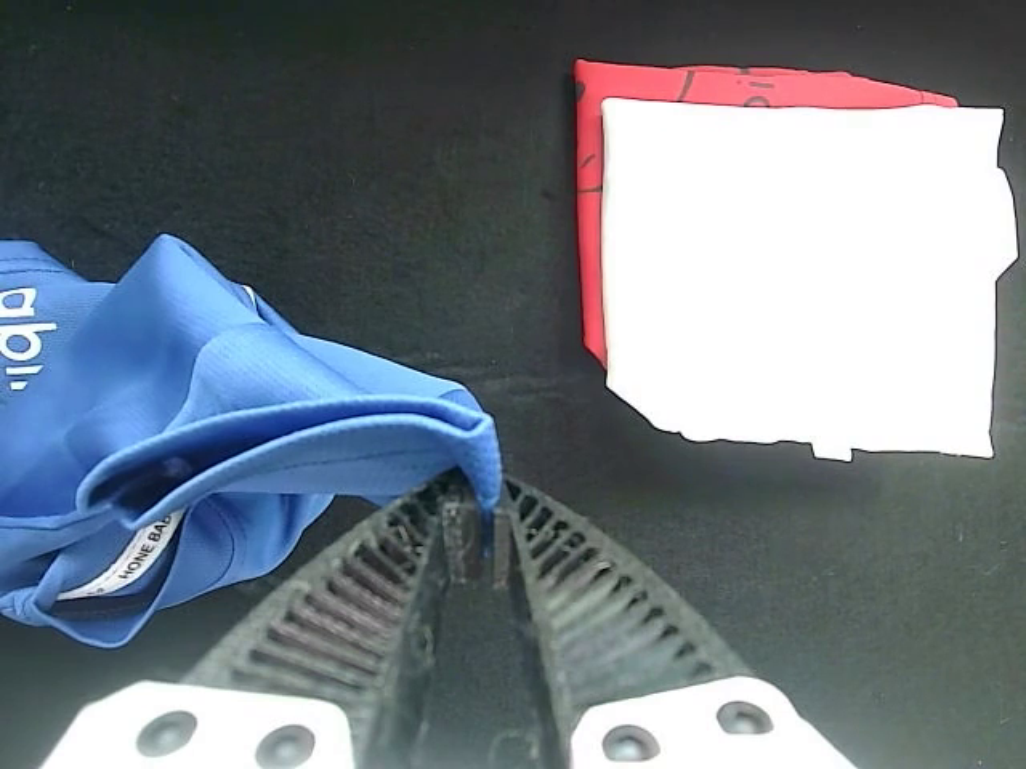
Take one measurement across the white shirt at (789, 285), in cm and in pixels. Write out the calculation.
Real size ≈ 16.5 cm
Endpoints: (783, 440), (799, 70)
Size in the image = √((799 - 783)² + (440 - 70)²) = 370 px
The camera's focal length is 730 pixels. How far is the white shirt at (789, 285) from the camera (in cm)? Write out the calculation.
Distance = focal length · real size / size in the image = 730 · 16.5 / 370 = 32.6 cm
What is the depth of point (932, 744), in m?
0.333
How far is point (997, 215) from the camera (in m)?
0.296
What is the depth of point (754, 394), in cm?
29.0
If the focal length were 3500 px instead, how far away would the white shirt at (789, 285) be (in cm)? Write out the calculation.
Distance = focal length · real size / size in the image = 3500 · 16.5 / 370 = 156.1 cm
